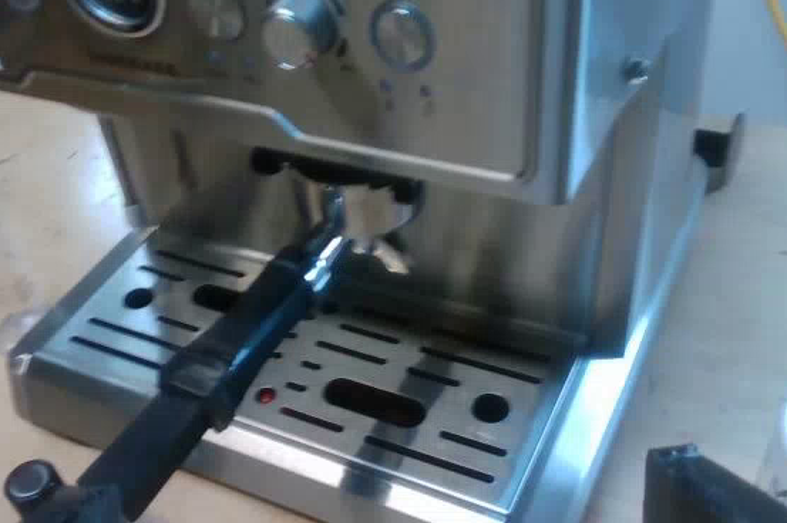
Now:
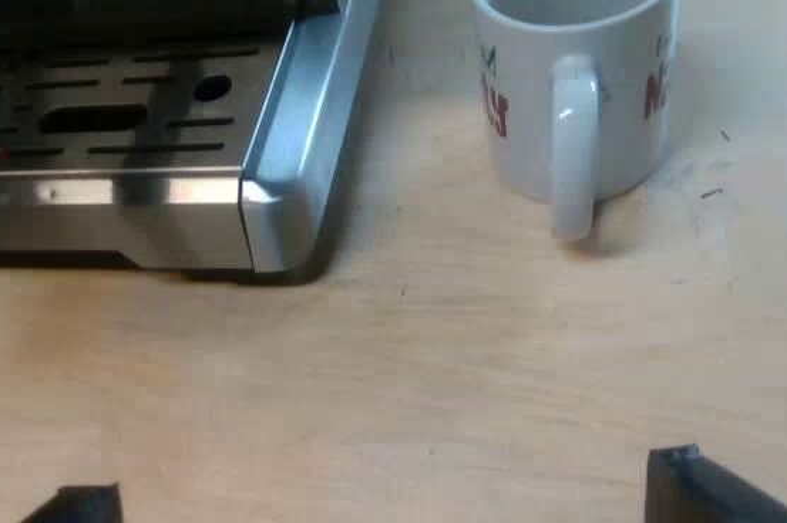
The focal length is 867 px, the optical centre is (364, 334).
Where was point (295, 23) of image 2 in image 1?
[579, 360]
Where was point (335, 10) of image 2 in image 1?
[619, 355]
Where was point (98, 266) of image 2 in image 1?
out of view
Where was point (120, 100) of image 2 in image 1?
[401, 389]
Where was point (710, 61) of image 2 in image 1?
out of view
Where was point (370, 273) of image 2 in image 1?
out of view
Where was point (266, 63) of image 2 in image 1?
[546, 396]
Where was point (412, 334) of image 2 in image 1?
out of view
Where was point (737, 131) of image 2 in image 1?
out of view
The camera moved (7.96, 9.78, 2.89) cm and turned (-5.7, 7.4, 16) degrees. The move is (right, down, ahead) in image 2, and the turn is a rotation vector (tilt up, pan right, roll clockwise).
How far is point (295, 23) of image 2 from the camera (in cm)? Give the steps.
Same point in image 1: (579, 360)
Lens distortion: small
Corrected for the turn = (579, 360) rotated by (5.7, -7.4, -16) degrees = (452, 231)
Shift in y = 231 − 23 = 208 px
Pixels from centre = 231 − 334 = -103 px
Depth = (focal length × move down − pixels from centre × move ahead) ÷ shift = (867 × 9.78 − (-103) × 2.89) ÷ 208 = (8479.26 − (-297.67)) ÷ 208 = 8776.93 ÷ 208 = 42.2 cm
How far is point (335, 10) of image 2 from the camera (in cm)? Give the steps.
Same point in image 1: (619, 355)
Lens distortion: small
Corrected for the turn = (619, 355) rotated by (5.7, -7.4, -16) degrees = (488, 216)
Shift in y = 216 − 10 = 206 px
Pixels from centre = 216 − 334 = -118 px
Depth = (focal length × move down − pixels from centre × move ahead) ÷ shift = (867 × 9.78 − (-118) × 2.89) ÷ 206 = (8479.26 − (-341.02)) ÷ 206 = 8820.28 ÷ 206 = 42.8 cm
